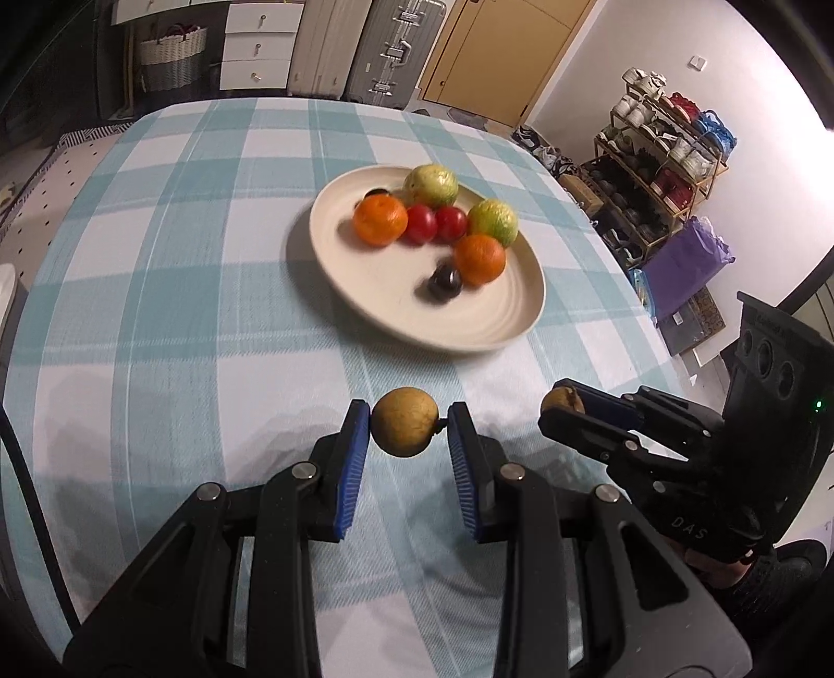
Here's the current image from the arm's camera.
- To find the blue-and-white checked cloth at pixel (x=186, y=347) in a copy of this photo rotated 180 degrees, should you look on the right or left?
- Right.
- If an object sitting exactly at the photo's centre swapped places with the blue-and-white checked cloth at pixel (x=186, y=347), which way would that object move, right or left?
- Left.
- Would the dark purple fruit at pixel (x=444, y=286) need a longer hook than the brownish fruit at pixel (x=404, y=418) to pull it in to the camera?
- Yes.
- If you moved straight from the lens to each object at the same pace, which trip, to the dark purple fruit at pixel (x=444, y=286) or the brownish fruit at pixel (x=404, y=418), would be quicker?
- The brownish fruit.
